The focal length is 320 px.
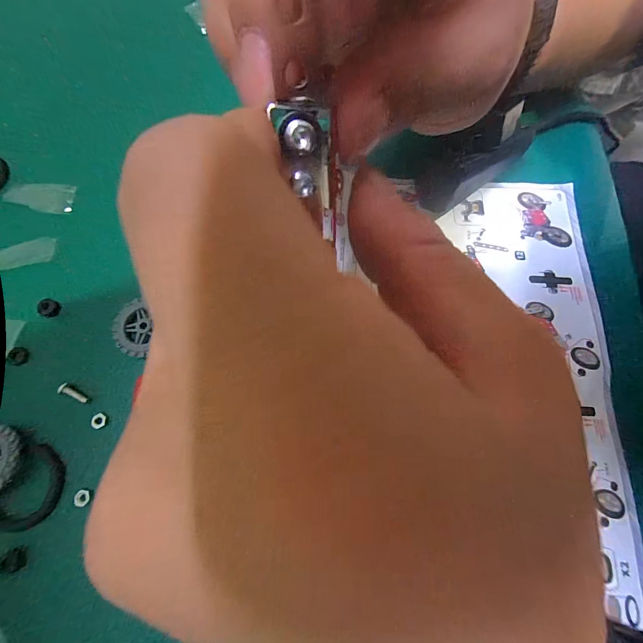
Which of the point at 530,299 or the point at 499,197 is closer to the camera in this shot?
the point at 530,299

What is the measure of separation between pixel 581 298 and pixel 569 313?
1.2 cm

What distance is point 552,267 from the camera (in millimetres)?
182

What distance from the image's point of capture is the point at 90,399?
0.168 metres

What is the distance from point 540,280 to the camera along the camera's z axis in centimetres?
18.0

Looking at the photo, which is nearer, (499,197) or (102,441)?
(102,441)

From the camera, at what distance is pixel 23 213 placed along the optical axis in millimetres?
198

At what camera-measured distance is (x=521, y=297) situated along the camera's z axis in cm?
17.8

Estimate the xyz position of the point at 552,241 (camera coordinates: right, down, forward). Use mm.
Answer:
(137, -48, 188)

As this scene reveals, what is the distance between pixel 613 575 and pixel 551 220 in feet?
0.591

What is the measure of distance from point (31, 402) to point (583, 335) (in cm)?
29.0

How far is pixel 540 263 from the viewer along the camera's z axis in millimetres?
184

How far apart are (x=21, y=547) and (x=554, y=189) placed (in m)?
0.341

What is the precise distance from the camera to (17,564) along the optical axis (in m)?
0.149

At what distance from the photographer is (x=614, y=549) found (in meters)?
0.144

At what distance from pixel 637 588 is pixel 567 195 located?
20.2cm

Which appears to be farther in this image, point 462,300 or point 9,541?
point 9,541

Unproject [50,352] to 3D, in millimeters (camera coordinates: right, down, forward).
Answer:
(-148, 17, 178)

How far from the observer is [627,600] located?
0.139 meters

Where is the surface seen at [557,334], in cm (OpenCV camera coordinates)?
(12.7, 0.7, 17.1)

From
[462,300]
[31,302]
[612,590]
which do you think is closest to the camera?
[462,300]

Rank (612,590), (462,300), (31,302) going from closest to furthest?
(462,300) → (612,590) → (31,302)

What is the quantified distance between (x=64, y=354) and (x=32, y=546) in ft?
0.296
